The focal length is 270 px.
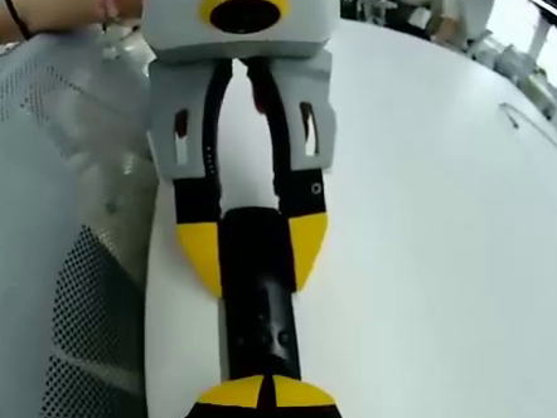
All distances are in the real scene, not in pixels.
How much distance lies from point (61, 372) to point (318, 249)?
7.10 inches

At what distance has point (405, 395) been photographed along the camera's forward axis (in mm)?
120

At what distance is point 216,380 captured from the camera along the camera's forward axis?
121 millimetres

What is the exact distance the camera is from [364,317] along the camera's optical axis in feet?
0.491

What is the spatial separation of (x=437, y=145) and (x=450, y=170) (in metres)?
0.041

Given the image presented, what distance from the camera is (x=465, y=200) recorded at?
0.726 ft

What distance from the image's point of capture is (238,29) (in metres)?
0.079

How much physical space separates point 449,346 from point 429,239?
8.5 centimetres

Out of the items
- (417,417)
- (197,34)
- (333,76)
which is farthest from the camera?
(333,76)

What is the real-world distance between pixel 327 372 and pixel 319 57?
0.549 ft

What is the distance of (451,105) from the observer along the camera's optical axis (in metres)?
0.355

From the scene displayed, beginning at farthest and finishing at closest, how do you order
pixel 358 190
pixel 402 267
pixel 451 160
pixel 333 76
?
pixel 333 76 > pixel 451 160 > pixel 358 190 > pixel 402 267

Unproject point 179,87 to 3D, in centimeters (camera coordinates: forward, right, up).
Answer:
(11.1, -4.5, 5.9)

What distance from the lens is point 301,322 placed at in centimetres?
14.6

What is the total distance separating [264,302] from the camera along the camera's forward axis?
13.3 centimetres

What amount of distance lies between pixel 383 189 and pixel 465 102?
1.195 feet

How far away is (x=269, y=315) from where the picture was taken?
129 mm

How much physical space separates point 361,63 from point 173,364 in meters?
0.478

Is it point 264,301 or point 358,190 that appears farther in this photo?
point 358,190

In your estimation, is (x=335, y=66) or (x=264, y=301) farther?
(x=335, y=66)

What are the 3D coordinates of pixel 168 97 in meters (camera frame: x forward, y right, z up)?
(0.112, -0.051, 0.055)

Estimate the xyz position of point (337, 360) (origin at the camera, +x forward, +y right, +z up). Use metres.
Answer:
(0.133, 0.035, -0.086)
